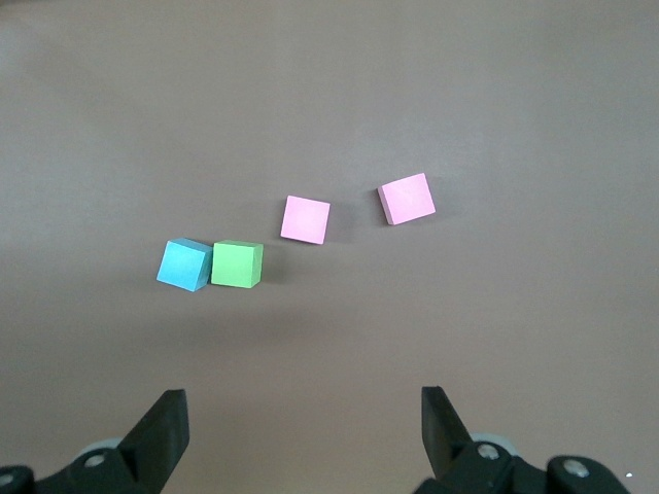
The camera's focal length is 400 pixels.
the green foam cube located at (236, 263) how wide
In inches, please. 2.9 inches
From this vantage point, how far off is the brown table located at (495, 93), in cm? 60.5 centimetres
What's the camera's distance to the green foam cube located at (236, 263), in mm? 572 millimetres
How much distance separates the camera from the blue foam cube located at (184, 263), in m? 0.577 metres
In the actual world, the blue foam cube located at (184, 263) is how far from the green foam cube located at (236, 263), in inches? 3.0 inches
